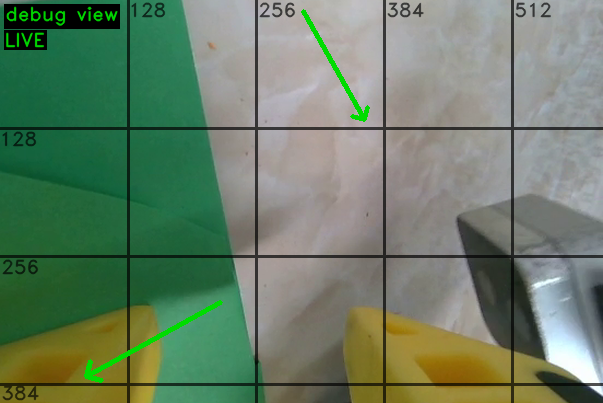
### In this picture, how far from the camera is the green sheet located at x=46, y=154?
7 cm

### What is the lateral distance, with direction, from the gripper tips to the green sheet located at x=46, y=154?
left: 3 cm

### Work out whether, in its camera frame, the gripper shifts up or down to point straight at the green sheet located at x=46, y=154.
up

